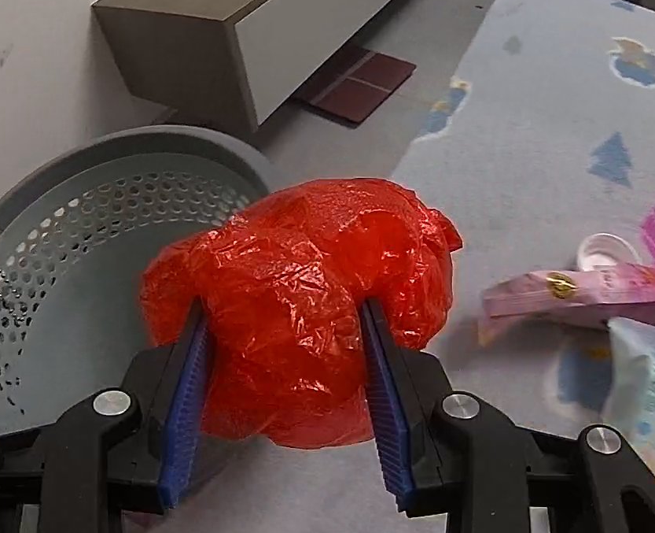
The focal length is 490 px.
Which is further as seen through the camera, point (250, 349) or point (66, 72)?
point (66, 72)

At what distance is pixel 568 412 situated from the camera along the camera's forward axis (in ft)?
0.690

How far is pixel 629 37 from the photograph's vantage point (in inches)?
15.04

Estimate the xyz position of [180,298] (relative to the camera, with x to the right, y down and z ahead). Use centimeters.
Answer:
(-3.7, 0.9, 12.0)

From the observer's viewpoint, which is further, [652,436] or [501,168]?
[501,168]

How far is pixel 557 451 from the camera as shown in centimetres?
7.7

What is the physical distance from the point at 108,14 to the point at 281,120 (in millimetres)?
446

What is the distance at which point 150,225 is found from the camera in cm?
38.9

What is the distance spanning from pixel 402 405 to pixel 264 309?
0.135 feet

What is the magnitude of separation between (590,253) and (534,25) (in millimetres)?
271

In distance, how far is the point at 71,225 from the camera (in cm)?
35.6

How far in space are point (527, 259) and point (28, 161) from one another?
0.783m

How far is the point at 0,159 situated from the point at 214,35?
41.7cm

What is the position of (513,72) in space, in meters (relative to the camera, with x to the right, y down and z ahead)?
(0.157, -0.154, 0.357)

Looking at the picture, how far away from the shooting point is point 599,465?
0.066 m

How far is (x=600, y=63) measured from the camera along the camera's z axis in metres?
0.360

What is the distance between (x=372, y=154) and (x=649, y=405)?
0.814m

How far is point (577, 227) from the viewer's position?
26.9cm

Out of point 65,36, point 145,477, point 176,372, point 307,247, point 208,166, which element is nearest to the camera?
point 145,477

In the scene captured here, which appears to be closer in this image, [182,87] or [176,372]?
[176,372]

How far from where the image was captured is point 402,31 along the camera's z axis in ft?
3.891

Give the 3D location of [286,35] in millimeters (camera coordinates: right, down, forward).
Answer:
(-60, -356, 686)

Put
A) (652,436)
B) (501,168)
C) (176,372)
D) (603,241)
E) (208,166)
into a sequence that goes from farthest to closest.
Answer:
(208,166), (501,168), (603,241), (652,436), (176,372)
